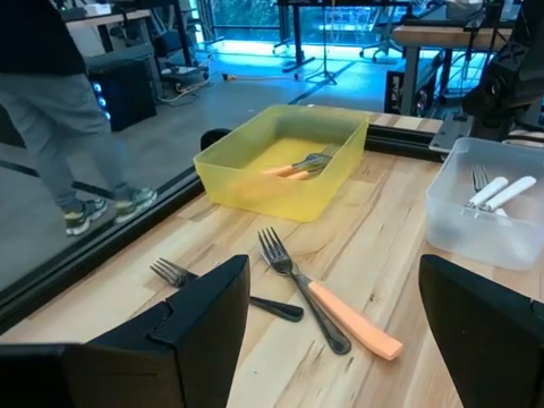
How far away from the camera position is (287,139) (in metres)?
0.694

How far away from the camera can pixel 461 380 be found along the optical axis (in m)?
0.080

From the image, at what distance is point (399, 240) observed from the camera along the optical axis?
0.423 m

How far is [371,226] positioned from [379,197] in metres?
0.070

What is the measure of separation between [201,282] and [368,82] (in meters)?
4.010

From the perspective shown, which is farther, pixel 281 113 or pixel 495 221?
pixel 281 113

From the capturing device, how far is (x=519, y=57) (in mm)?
441

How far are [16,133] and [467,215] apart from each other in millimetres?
3524

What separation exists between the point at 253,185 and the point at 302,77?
3822mm

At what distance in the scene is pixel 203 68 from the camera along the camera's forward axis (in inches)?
165.06

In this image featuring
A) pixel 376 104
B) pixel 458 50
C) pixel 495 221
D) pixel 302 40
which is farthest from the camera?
pixel 302 40

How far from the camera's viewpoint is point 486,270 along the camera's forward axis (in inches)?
14.53

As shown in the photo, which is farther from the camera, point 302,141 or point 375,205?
point 302,141

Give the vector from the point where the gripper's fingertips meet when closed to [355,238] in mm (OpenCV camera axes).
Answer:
(82, 21, 328)

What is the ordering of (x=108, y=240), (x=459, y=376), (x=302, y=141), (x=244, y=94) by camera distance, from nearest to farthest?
(x=459, y=376)
(x=108, y=240)
(x=302, y=141)
(x=244, y=94)

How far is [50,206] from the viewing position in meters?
2.266

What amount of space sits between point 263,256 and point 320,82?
3.692 m

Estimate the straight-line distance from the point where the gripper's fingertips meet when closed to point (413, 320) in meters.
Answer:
0.262

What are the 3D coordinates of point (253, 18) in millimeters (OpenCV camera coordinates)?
(-239, -2453, 4894)

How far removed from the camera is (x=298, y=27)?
436.4 centimetres

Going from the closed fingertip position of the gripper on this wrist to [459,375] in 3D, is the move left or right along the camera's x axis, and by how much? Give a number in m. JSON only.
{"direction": "right", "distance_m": 0.025}

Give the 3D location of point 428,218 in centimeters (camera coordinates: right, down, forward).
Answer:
(17.3, 1.6, 39.2)

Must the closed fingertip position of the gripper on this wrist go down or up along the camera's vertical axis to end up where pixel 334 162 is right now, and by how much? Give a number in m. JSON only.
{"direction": "up", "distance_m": 0.075}

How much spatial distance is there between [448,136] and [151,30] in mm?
3818

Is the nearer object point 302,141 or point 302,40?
point 302,141

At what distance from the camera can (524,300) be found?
7.1cm

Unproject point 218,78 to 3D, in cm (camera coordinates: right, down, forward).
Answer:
(-60.7, -143.3, 426.9)
